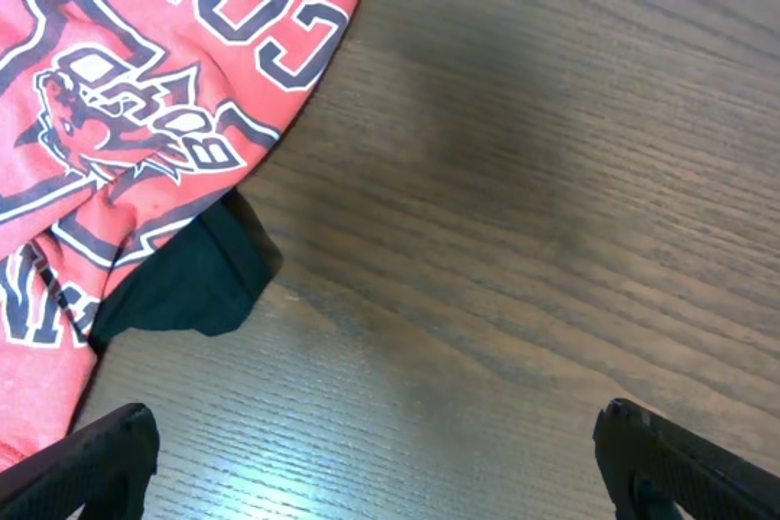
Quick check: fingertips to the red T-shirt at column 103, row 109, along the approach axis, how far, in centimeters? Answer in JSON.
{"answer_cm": 13.9}
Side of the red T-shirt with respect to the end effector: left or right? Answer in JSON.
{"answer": "left"}
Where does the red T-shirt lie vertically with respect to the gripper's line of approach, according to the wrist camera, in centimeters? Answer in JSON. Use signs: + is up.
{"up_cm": 4.3}
